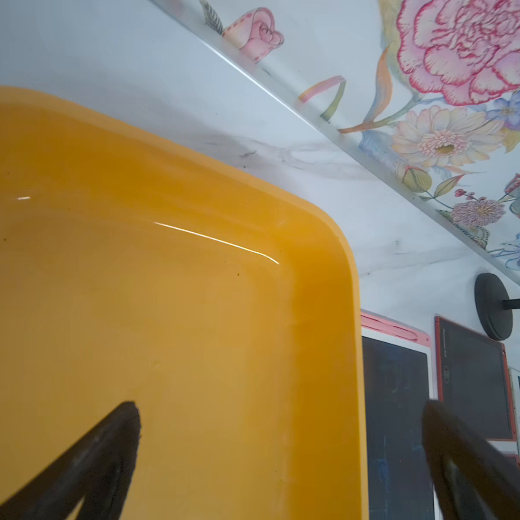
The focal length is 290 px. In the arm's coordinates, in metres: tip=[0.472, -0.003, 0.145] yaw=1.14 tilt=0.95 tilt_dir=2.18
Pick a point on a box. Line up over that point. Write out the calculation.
Box: pixel (96, 270)
Going straight down, the gripper lands at: (172, 385)
Offset right in the image ≈ -0.054 m
Offset up in the image ≈ 0.067 m
Image right, in the arm's axes = (cos(yaw), sin(yaw)) = (cos(1.14), sin(1.14)) = (0.418, 0.909)
Image up, in the arm's axes = (-sin(yaw), cos(yaw)) = (-0.909, 0.418)
Move = offset right × image right + offset up × image up = -0.054 × (0.418, 0.909) + 0.067 × (-0.909, 0.418) = (-0.083, -0.021) m
Goal = tip + move = (0.472, -0.003) + (-0.083, -0.021) = (0.389, -0.024) m
Distance to move = √((-0.083)² + (-0.021)²) = 0.086 m
Lined up before moving (within 0.02 m)? 0.086 ≥ 0.02, so no
